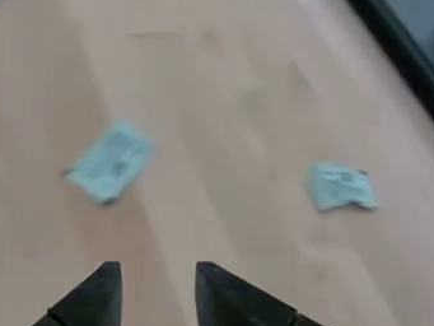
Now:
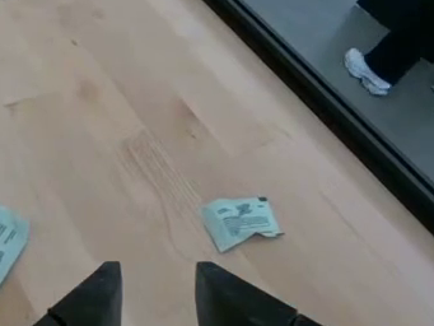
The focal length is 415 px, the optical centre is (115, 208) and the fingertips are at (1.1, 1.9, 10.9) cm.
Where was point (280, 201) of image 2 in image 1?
[378, 178]
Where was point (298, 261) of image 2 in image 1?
[389, 235]
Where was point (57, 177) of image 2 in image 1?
[179, 110]
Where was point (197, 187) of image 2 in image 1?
[305, 147]
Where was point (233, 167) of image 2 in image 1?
[339, 136]
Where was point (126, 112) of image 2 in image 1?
[247, 65]
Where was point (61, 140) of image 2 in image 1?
[185, 78]
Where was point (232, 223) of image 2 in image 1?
[334, 187]
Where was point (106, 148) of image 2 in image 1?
[225, 94]
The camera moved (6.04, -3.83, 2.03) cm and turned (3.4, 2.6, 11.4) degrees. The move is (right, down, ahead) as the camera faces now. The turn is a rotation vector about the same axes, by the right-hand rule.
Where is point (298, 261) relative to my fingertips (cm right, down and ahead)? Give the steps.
In image 1: (389, 235)
Lens distortion: small
Without the rotation = (389, 235) rotated by (-3.4, -2.6, -11.4) degrees = (366, 207)
Parallax in x = 366 - 298 = 68 px
Pixels from centre = 366 - 115 = 251 px
Depth = (focal length * move right - pixels from centre * move ahead) / parallax = (415 * 6.04 - 251 * 2.03) / 68 = (2506.6 - 509.53) / 68 = 1997.07 / 68 = 29.4 cm
Right of the camera = (x - centre x) * depth / focal length = (298 - 115) * 29.4 / 415 = 13.0 cm
Down from the camera = (y - centre y) * depth / focal length = (261 - 208) * 29.4 / 415 = 3.8 cm
From the fingertips = (right, down, depth) - fingertips = (13.0, 3.8, 29.4) - (1.1, 1.9, 10.9) = (11.9, 1.9, 18.5) cm
Would the fingertips close on that exact spot? no
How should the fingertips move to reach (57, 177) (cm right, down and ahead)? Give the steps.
In image 1: (179, 110)
Lens distortion: small
Without the rotation = (179, 110) rotated by (-3.4, -2.6, -11.4) degrees = (141, 127)
Parallax in x = 141 - 57 = 84 px
Pixels from centre = 141 - 115 = 26 px
Depth = (focal length * move right - pixels from centre * move ahead) / parallax = (415 * 6.04 - 26 * 2.03) / 84 = (2506.6 - 52.78) / 84 = 2453.82 / 84 = 29.2 cm
Right of the camera = (x - centre x) * depth / focal length = (57 - 115) * 29.2 / 415 = -4.1 cm
Down from the camera = (y - centre y) * depth / focal length = (177 - 208) * 29.2 / 415 = -2.2 cm
From the fingertips = (right, down, depth) - fingertips = (-4.1, -2.2, 29.2) - (1.1, 1.9, 10.9) = (-5.2, -4.1, 18.3) cm
Would the fingertips close on that exact spot? no
